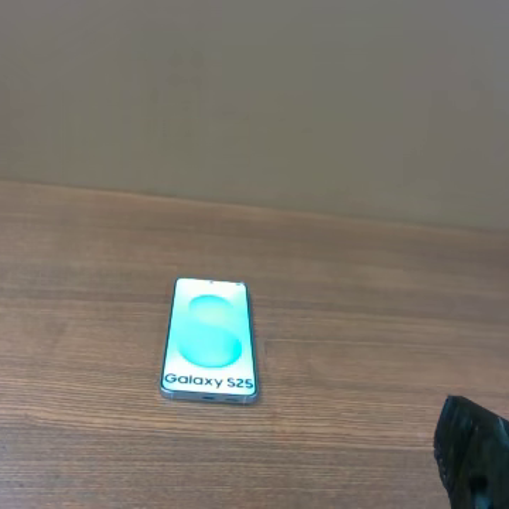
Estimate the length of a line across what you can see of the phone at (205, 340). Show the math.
True span ≈ 6.8 cm
Edges: (168, 337), (254, 344)
Span in pixels = sqrt((254 - 168)^2 + (344 - 337)^2) = 86 px
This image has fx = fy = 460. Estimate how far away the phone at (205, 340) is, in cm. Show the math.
Distance from the camera = focal length * true span / span in pixels = 460 * 6.8 / 86 = 36.4 cm
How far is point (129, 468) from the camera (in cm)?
26.6
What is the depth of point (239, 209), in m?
0.61
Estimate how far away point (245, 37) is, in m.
0.52
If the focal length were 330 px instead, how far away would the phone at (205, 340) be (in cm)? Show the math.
Distance from the camera = focal length * true span / span in pixels = 330 * 6.8 / 86 = 26.1 cm
